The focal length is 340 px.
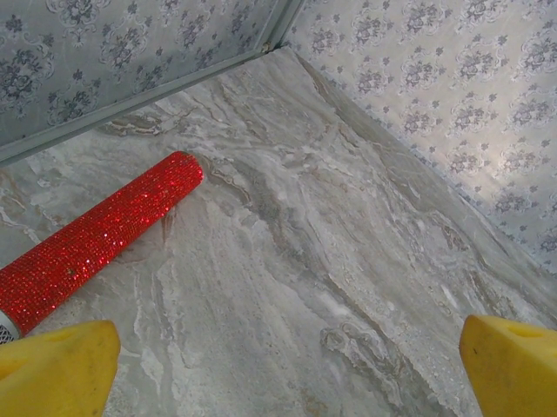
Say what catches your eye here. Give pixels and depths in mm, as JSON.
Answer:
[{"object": "red glittery tube", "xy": [96, 239], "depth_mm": 239}]

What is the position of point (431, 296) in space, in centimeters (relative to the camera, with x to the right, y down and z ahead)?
(18.9, 11.2, 43.3)

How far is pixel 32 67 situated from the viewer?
294mm

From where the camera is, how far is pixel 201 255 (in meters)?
0.312

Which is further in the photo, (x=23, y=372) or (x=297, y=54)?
(x=297, y=54)

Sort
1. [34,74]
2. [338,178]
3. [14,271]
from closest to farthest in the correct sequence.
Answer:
[14,271]
[34,74]
[338,178]

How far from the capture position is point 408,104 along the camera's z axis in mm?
625

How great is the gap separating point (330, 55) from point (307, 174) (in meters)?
0.316

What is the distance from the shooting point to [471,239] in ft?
1.846

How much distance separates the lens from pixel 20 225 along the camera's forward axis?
0.830 feet

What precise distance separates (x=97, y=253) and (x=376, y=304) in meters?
0.286

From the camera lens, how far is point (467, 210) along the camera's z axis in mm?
612

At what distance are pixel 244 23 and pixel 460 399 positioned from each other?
0.599 meters

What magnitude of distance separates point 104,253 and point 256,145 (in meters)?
0.239

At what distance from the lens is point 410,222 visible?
19.78 inches

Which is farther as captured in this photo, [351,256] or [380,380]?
[351,256]

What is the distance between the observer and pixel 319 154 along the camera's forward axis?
488 mm

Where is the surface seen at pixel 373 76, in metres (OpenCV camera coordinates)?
(0.168, -0.244, 0.627)
